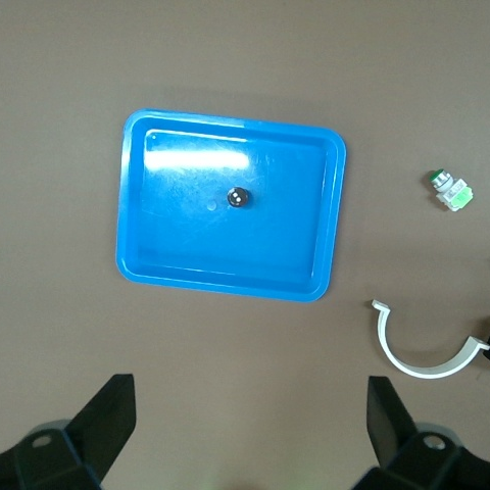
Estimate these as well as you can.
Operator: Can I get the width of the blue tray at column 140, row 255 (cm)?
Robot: about 33 cm
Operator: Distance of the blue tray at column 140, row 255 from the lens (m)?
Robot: about 0.64 m
